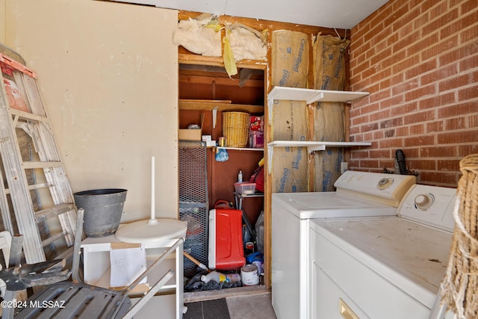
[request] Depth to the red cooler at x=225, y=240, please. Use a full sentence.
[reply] In this image, the depth of the red cooler at x=225, y=240 is roughly 2.32 m.
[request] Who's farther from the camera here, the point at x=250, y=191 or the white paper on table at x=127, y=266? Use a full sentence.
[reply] Of the pair the point at x=250, y=191 and the white paper on table at x=127, y=266, the one farther out is the point at x=250, y=191.
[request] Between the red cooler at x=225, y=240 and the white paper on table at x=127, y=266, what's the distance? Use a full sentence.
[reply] The straight-line distance between the red cooler at x=225, y=240 and the white paper on table at x=127, y=266 is 1.00 m.
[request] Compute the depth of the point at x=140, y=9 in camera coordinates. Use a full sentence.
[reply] From the viewpoint of this photo, the point at x=140, y=9 is 1.76 m away.
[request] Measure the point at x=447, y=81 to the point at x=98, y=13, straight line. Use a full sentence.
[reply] Going straight from the point at x=447, y=81 to the point at x=98, y=13 covers 2.20 m.
